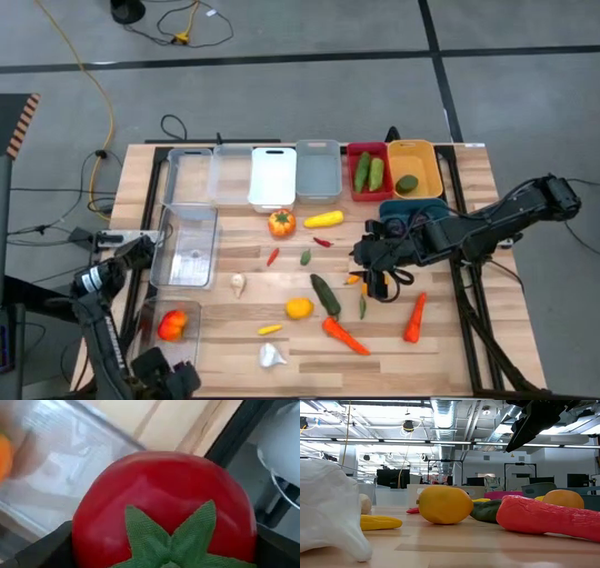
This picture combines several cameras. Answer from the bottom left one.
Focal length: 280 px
how far away is the point at (30, 541) from the red tomato at pixel (162, 529) Answer: 238 millimetres
Need depth of the red tomato at pixel (162, 529) from the camera. Answer: 79 millimetres
How much farther off is the point at (226, 412) than the point at (236, 511)? Answer: 148 millimetres
The point at (33, 553) — depth? Answer: 77 millimetres
Are the camera and the point at (30, 541) separated by more than 500 millimetres? Answer: no
How far off is the point at (67, 440) from whoever took this picture? Answer: 246 millimetres
